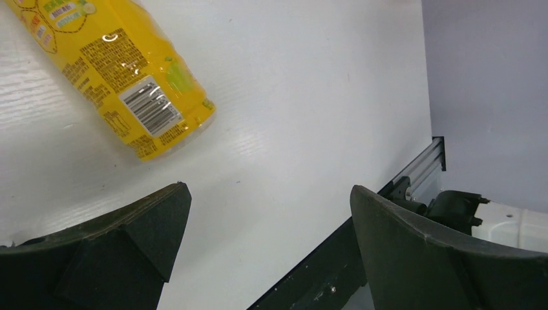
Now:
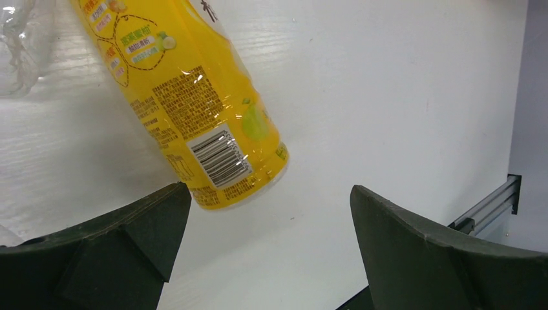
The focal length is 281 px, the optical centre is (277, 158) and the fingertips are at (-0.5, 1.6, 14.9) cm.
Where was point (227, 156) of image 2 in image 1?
[158, 105]
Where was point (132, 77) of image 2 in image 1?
[59, 42]
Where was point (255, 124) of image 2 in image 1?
[179, 79]
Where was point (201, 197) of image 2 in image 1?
[140, 149]
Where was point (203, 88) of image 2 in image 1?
[126, 47]
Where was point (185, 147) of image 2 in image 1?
[118, 100]
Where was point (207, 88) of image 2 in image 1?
[130, 46]
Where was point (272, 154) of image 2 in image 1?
[198, 104]
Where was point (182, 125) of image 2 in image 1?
[112, 80]
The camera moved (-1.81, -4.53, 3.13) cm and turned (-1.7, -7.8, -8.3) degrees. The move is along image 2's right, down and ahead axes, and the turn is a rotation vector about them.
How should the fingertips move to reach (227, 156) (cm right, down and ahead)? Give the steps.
Same point in image 1: (158, 105)
Lens distortion: small
With the camera's turn undone = (158, 105) rotated by (1.7, 7.8, 8.3) degrees = (209, 86)
Disparity in y = 86 - 156 = -70 px
Pixels from centre = 86 - 158 = -72 px
Depth = (focal length * move down - pixels from centre * move ahead) / disparity = (281 * (-4.53) - (-72) * 3.13) / (-70) = (-1272.93 - (-225.36)) / (-70) = -1047.57 / (-70) = 15.0 cm
Right of the camera = (x - centre x) * depth / focal length = (227 - 277) * 15.0 / 281 = -2.7 cm
Down from the camera = (y - centre y) * depth / focal length = (156 - 158) * 15.0 / 281 = -0.1 cm
Offset = (right, down, depth) - fingertips = (-2.7, -0.1, 15.0) - (-0.5, 1.6, 14.9) = (-2.2, -1.7, 0.1) cm
Is that point where the fingertips would close? maybe
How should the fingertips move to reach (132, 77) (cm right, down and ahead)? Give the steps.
Same point in image 1: (59, 42)
Lens distortion: small
With the camera's turn undone = (59, 42) rotated by (1.7, 7.8, 8.3) degrees = (130, 17)
Disparity in y = 17 - 77 = -60 px
Pixels from centre = 17 - 158 = -141 px
Depth = (focal length * move down - pixels from centre * move ahead) / disparity = (281 * (-4.53) - (-141) * 3.13) / (-60) = (-1272.93 - (-441.33)) / (-60) = -831.6 / (-60) = 13.9 cm
Right of the camera = (x - centre x) * depth / focal length = (132 - 277) * 13.9 / 281 = -7.2 cm
Down from the camera = (y - centre y) * depth / focal length = (77 - 158) * 13.9 / 281 = -4.0 cm
Offset = (right, down, depth) - fingertips = (-7.2, -4.0, 13.9) - (-0.5, 1.6, 14.9) = (-6.7, -5.6, -1.0) cm
Is that point where the fingertips would close? no
